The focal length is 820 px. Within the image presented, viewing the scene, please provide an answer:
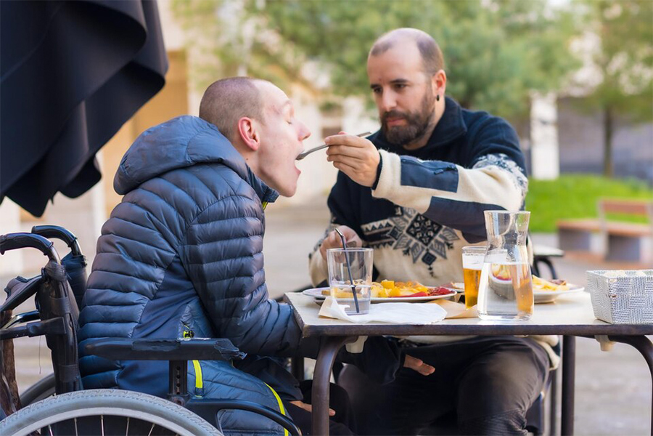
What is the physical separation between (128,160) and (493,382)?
4.53 ft

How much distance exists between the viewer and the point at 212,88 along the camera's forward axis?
2.50m

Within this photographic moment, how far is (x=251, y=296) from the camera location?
213 centimetres

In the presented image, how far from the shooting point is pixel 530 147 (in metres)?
28.6

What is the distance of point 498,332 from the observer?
204 centimetres

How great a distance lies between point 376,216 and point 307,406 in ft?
3.53

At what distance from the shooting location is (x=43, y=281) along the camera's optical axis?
205cm

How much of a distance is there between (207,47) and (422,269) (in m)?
17.9

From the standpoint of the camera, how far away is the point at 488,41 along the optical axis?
58.1 ft

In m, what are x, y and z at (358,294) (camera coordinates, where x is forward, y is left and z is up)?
(2.21, -0.09, -0.21)

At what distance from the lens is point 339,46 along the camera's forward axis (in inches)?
722

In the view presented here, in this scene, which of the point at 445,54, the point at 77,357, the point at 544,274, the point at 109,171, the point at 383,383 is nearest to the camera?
the point at 77,357

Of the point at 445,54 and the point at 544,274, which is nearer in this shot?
the point at 544,274

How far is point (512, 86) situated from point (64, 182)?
1643 centimetres

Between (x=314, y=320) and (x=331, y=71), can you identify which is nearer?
(x=314, y=320)

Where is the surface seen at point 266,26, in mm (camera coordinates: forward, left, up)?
(19312, 1415, 4518)

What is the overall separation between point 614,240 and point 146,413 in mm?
11114

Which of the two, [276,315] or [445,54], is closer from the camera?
[276,315]

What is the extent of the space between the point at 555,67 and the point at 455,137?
19.3m

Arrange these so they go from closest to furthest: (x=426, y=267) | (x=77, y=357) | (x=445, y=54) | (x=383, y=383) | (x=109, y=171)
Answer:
(x=77, y=357) < (x=383, y=383) < (x=426, y=267) < (x=445, y=54) < (x=109, y=171)

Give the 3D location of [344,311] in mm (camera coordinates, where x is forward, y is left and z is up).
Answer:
(2166, -47, -247)

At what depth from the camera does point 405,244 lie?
3.16 meters

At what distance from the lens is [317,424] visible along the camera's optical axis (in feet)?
6.82
